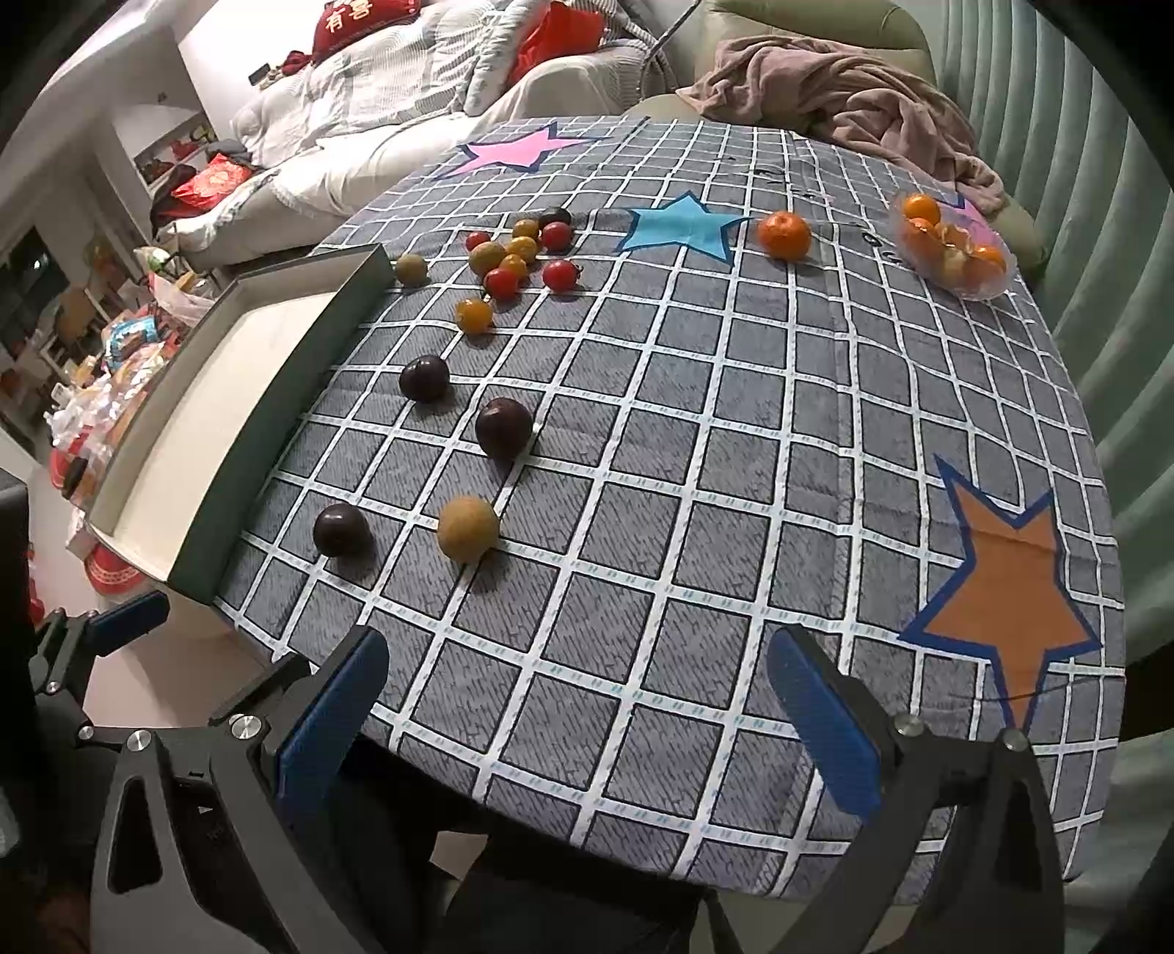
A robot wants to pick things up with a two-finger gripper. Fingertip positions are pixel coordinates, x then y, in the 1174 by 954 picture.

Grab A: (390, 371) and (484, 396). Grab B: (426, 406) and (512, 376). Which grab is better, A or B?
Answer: A

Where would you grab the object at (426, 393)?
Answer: [[386, 393], [474, 378]]

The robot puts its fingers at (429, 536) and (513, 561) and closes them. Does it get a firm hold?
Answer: Yes

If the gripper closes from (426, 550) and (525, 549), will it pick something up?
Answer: Yes

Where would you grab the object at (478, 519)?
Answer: [[429, 575], [519, 501]]

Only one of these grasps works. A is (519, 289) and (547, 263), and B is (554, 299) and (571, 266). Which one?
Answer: B

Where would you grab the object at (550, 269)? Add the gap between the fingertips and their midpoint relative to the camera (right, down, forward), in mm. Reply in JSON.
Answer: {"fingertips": [[544, 301], [583, 264]], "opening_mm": 47, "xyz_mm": [-7, -142, 268]}

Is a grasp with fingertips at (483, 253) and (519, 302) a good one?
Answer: Yes

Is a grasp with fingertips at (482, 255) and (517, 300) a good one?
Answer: Yes

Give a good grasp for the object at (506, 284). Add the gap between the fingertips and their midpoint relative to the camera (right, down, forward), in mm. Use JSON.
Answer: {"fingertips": [[473, 289], [538, 266]], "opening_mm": 47, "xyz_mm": [-48, -152, 279]}

